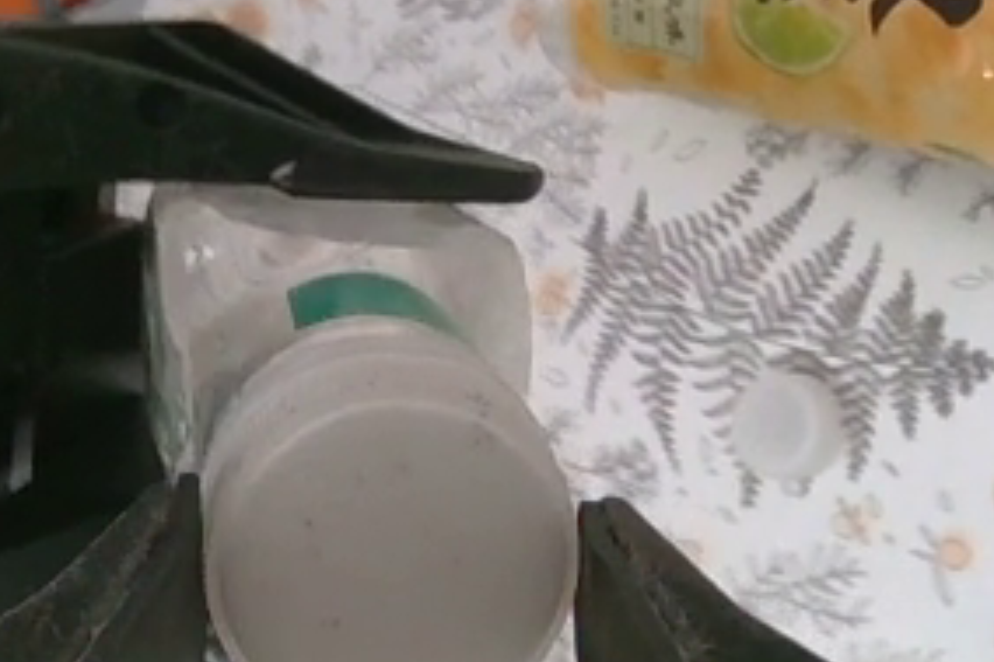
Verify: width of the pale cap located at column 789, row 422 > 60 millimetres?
Nope.
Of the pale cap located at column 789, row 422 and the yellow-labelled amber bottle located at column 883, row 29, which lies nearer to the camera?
The yellow-labelled amber bottle.
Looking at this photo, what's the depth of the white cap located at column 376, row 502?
Around 135 millimetres.
